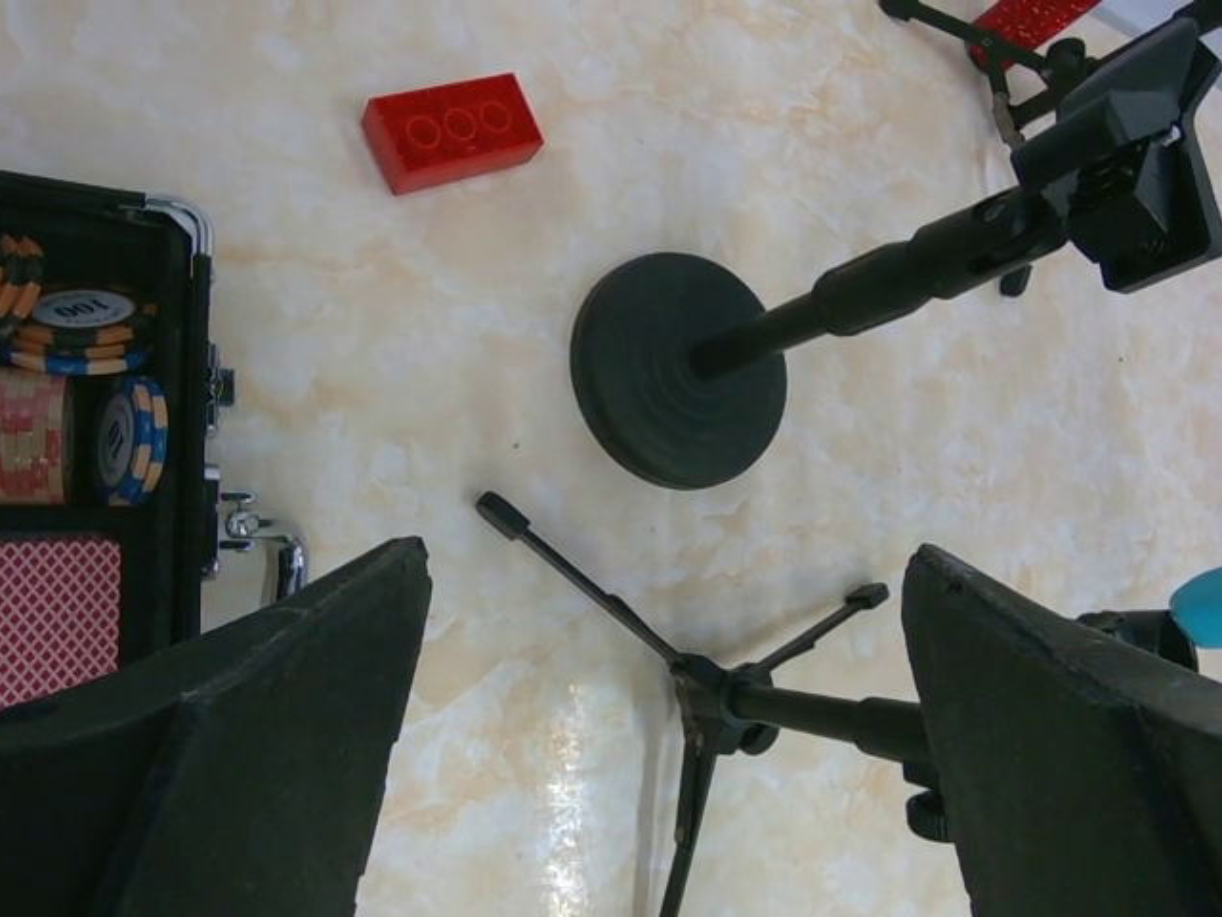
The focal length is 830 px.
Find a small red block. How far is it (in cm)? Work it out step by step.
Pixel: (449, 132)
Opposite edges: (371, 150), (530, 110)
Span in the image = √((530 − 371)² + (150 − 110)²) = 164 px
Actual span ≈ 6.7 cm
Distance = focal length × actual span / span in the image = 830 × 6.7 / 164 = 33.9 cm
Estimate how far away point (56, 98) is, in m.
0.277
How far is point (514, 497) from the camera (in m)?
0.340
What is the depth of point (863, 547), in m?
0.432
